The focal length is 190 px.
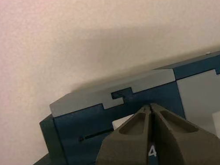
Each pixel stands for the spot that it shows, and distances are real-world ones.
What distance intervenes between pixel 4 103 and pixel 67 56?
87mm

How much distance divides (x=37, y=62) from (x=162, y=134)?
7.03 inches

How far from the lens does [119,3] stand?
0.232 m

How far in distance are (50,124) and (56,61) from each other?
103mm

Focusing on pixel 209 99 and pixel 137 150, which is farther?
pixel 209 99

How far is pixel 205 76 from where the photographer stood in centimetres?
15.2

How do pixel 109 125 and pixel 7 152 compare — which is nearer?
pixel 109 125

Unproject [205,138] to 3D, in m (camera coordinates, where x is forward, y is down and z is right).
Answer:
(0.077, 0.024, 0.041)

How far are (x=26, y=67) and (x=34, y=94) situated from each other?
3.2 cm

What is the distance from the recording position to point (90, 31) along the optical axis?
0.232 m

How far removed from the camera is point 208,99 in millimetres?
153

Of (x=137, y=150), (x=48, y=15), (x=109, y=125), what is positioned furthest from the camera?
(x=48, y=15)

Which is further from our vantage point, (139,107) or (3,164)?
(3,164)

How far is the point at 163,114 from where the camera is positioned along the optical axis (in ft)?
0.365

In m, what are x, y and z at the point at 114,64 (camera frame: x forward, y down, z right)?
(0.234, -0.023, 0.007)

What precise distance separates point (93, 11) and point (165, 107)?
14.8 centimetres

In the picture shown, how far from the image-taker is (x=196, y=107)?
0.153 metres

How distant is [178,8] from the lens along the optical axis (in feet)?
0.769

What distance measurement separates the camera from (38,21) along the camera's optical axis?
229mm

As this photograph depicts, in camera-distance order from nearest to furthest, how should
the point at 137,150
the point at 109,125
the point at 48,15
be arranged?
the point at 137,150 → the point at 109,125 → the point at 48,15

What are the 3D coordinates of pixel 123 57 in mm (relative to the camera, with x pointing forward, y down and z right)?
(235, -31, 17)

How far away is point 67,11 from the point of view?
0.230 m

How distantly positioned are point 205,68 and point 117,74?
0.363ft
